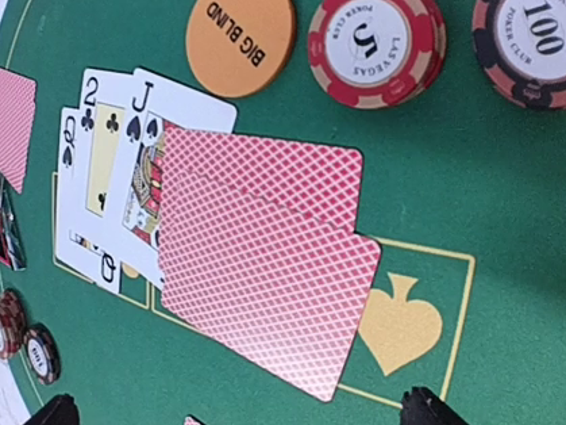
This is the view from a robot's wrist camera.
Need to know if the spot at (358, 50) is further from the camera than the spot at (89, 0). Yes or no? no
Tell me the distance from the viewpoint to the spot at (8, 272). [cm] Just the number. 29.8
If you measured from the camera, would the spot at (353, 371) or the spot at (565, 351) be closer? spot at (565, 351)
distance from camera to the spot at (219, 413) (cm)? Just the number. 19.2
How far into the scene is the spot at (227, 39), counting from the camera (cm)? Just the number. 16.3
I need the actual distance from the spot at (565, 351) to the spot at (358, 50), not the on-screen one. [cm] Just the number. 10.7
